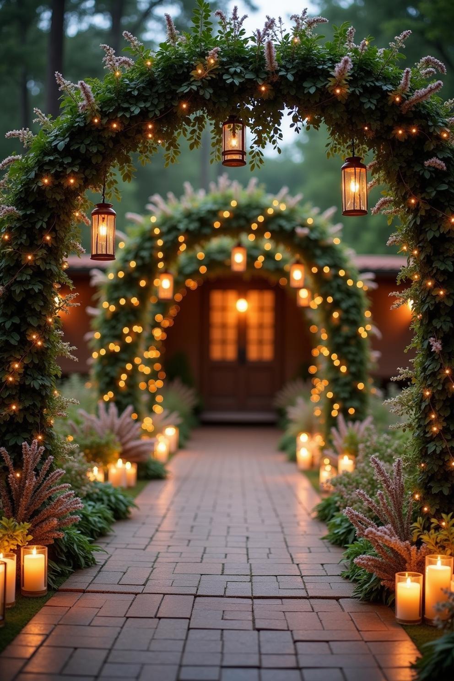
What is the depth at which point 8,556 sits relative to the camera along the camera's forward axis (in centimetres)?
426

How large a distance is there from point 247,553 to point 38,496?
74.2 inches

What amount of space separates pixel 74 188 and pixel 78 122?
46cm

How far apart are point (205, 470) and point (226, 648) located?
5.94 metres

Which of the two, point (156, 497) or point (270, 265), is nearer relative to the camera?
point (156, 497)

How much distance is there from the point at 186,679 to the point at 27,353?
2527 millimetres

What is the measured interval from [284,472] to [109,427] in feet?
9.15

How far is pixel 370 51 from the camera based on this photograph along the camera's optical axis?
15.0ft

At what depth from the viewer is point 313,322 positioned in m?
10.8

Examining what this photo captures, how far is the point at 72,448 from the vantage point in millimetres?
5270

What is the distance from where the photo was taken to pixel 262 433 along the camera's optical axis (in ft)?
45.6

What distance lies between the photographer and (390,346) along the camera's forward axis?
13250 mm

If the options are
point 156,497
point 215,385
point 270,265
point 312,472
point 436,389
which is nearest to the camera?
point 436,389

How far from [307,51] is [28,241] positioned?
7.73 feet

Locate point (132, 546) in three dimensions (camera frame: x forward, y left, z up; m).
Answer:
(5.69, 0.80, -1.75)

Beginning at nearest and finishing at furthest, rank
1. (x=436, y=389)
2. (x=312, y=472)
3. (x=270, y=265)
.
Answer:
(x=436, y=389) → (x=312, y=472) → (x=270, y=265)

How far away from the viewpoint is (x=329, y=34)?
830 inches

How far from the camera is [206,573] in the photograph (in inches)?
197

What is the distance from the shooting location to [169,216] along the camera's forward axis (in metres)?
9.36

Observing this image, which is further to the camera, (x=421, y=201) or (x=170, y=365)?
(x=170, y=365)

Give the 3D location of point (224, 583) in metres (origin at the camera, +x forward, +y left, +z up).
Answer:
(4.79, 0.02, -1.73)

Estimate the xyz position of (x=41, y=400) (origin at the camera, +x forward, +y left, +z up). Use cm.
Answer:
(490, 135, -44)
